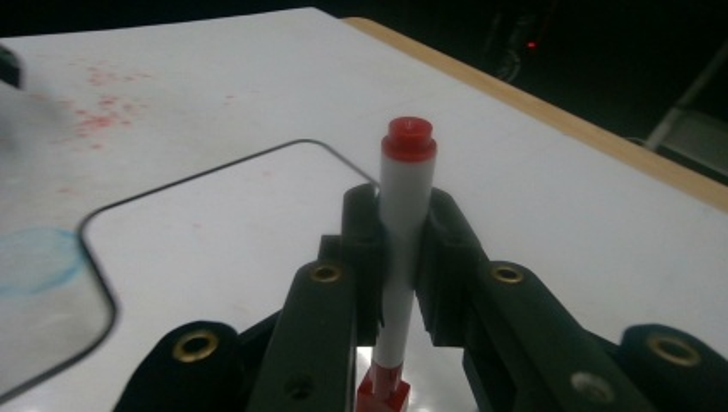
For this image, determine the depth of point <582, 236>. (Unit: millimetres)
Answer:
243 millimetres
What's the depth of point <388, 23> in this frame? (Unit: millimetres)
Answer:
1287 millimetres
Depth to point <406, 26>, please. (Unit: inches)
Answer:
52.0 inches
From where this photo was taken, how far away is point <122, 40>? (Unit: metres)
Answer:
0.374 metres
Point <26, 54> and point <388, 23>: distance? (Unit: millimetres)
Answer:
1148 millimetres
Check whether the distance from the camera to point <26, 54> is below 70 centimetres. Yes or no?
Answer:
yes
